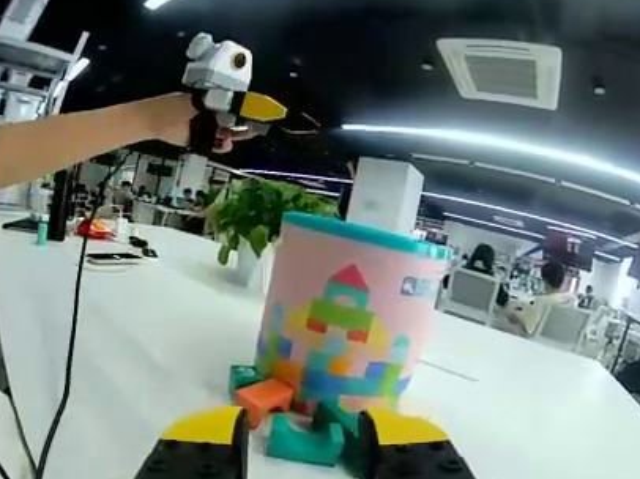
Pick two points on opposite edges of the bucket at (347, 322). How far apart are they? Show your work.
True span ≈ 18.0 cm
Edges: (267, 302), (427, 338)
Apparent span = √((427 − 267)² + (338 − 302)²) = 164 px
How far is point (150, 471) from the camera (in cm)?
6.7
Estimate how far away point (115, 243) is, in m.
1.035
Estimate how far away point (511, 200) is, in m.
4.907
